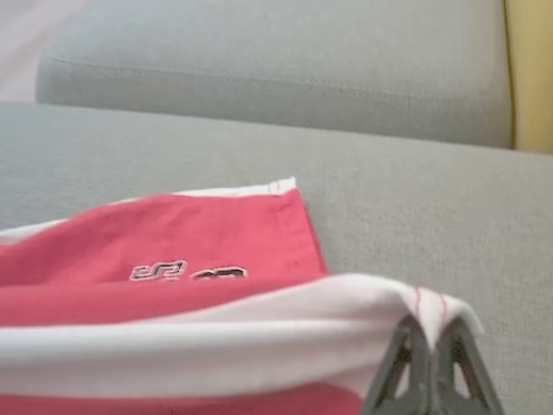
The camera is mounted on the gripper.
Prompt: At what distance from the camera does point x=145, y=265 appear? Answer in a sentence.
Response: Point x=145, y=265 appears at a camera distance of 0.312 m.

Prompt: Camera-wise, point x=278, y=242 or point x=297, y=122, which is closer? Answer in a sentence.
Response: Of point x=278, y=242 and point x=297, y=122, nearest the camera position is point x=278, y=242.

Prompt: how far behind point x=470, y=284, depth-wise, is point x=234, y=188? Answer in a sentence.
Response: Taking point x=470, y=284 as the reference, point x=234, y=188 is farther away by 0.099 m.

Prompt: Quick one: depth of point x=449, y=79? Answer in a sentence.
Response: The camera is separated from point x=449, y=79 by 0.607 m.

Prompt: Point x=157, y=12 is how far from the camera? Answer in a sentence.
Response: Along the camera's viewing axis, point x=157, y=12 is 0.739 m out.

